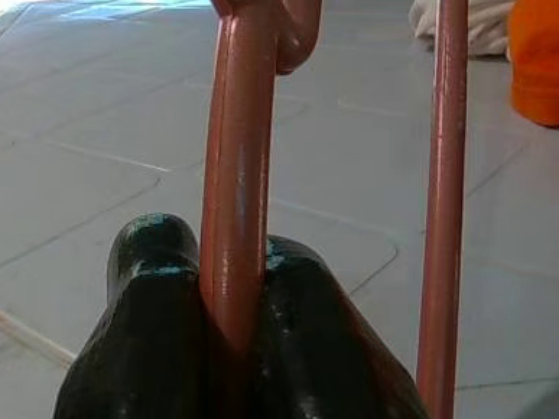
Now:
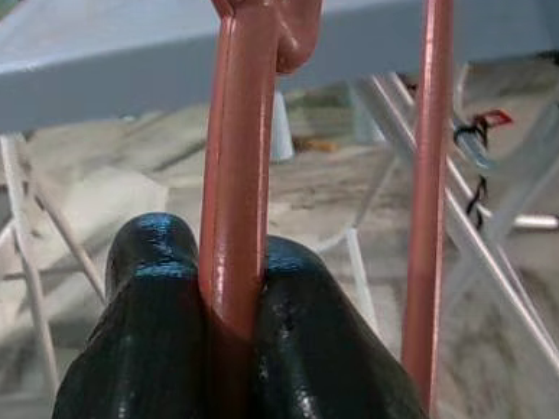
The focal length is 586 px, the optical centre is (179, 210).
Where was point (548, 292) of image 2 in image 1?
out of view
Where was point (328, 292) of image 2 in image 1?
on the gripper
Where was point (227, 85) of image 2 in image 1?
moved
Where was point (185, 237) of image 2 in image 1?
on the gripper
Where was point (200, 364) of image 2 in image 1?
on the gripper
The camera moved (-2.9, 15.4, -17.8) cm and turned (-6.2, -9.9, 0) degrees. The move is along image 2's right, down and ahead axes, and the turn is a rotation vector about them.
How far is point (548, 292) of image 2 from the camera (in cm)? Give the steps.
Same point in image 1: out of view, so can't triangulate
Depth by eye ≈ 99.2 cm
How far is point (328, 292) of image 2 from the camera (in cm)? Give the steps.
Same point in image 1: it moves with the camera, so can't triangulate
Depth by eye ≈ 7.0 cm
